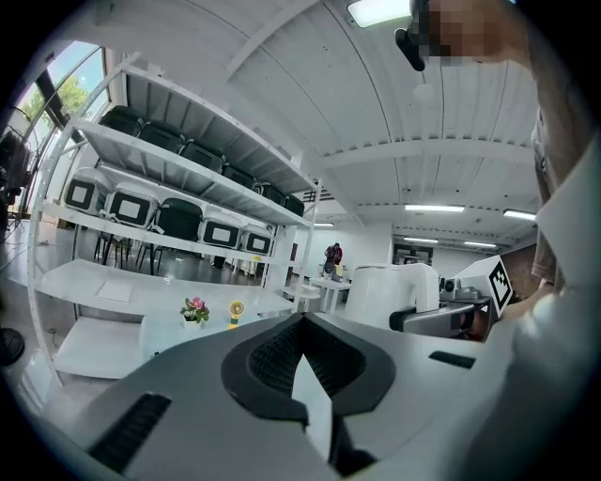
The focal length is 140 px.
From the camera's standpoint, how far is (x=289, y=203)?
140.0 centimetres

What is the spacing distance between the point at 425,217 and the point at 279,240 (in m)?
4.579

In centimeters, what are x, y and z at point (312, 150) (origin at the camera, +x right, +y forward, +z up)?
(19.5, 218.8, 155.9)

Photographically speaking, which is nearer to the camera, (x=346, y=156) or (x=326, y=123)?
(x=326, y=123)

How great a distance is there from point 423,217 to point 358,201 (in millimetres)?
2248

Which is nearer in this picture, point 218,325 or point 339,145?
point 218,325

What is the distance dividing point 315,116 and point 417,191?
2.648 metres

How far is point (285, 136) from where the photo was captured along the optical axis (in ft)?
5.652

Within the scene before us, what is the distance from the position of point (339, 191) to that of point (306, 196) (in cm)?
250.4

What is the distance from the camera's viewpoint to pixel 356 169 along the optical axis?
8.339ft

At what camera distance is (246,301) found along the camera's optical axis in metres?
1.113

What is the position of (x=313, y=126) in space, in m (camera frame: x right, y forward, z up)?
(0.182, 1.756, 1.705)

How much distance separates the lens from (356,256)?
4860 millimetres

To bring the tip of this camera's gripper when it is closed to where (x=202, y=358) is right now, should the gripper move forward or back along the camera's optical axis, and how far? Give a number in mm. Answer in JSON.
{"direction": "back", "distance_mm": 64}

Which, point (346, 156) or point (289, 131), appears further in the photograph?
point (346, 156)

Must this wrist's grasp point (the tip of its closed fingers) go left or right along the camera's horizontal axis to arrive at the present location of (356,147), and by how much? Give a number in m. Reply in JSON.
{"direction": "right", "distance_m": 0.903}

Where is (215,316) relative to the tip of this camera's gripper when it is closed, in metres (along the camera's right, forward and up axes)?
(-0.501, 0.581, -0.379)

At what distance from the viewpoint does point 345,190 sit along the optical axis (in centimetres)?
335.0

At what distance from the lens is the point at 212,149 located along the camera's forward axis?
75.7cm

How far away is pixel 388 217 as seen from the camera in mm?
4314

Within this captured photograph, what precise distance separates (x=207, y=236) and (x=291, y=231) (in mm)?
1194

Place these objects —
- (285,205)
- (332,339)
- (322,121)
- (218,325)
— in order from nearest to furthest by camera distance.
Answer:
(332,339) < (218,325) < (285,205) < (322,121)

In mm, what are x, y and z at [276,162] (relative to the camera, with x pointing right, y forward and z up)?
(-223, 1190, 728)

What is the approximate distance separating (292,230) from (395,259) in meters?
5.753

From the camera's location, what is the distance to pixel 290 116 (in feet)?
5.323

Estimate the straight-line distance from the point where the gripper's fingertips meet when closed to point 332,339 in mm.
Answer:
38

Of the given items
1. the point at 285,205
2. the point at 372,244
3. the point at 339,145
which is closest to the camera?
the point at 285,205
